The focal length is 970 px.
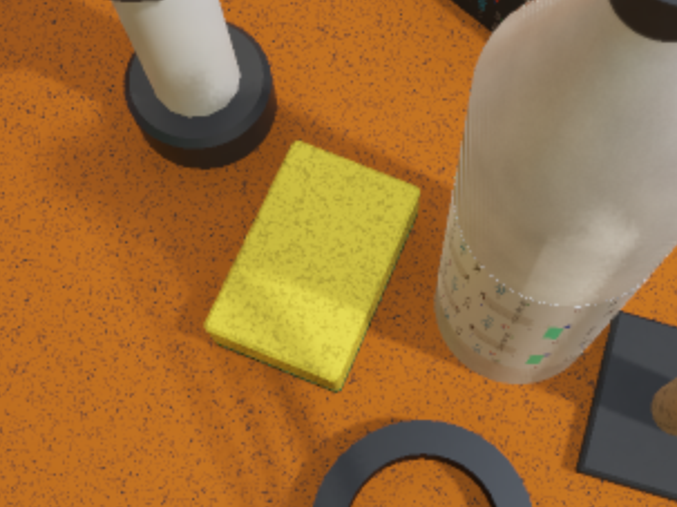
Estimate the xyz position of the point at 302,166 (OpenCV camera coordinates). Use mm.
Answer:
(-18, -45, 513)

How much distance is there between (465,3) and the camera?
56.9 cm

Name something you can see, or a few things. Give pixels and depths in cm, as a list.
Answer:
- bottle (593, 144): 26.6 cm

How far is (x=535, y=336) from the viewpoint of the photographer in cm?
40.6

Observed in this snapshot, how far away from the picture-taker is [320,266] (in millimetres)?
495

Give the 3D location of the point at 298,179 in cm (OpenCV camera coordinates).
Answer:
(-2.0, -3.8, 51.1)

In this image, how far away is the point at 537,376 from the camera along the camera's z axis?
48.9cm

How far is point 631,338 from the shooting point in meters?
0.50

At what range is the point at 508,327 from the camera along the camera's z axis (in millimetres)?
406

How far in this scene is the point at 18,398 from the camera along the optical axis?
1.696 feet

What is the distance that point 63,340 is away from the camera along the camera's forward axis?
0.53 metres
